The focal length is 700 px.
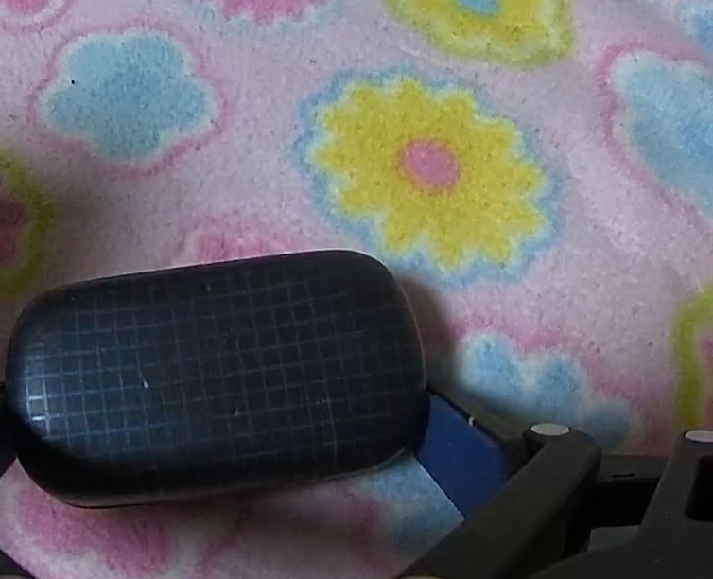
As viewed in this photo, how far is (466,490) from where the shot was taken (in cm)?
11.3

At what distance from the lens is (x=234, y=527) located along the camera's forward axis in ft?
0.497

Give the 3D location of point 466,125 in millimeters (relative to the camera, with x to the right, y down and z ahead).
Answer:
(31, -44, 189)

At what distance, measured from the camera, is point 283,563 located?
0.149 m

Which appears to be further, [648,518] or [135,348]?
[135,348]

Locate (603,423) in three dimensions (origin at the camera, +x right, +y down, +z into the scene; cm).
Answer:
(6.0, 3.3, 16.1)

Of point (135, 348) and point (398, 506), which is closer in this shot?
point (135, 348)

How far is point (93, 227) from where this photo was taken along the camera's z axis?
0.177 m

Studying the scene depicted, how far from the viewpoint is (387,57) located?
0.648 feet

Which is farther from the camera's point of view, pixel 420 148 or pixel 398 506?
pixel 420 148

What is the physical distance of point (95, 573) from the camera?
14.6 centimetres

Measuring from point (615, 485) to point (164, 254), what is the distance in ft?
0.408

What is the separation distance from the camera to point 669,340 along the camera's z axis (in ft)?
0.555

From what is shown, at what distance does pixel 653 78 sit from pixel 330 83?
0.101 metres

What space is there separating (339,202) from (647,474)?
0.364 ft

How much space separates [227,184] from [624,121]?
0.115 m

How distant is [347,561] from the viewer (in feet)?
0.490

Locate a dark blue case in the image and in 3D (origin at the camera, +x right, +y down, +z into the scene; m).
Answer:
[217,376], at (-0.023, 0.015, 0.118)
